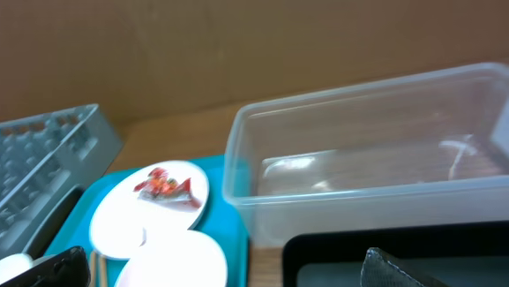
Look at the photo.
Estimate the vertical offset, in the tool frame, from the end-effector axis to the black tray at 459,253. down 12.0 cm
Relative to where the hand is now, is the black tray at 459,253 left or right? right
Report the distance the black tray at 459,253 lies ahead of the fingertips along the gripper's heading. 13.4 cm
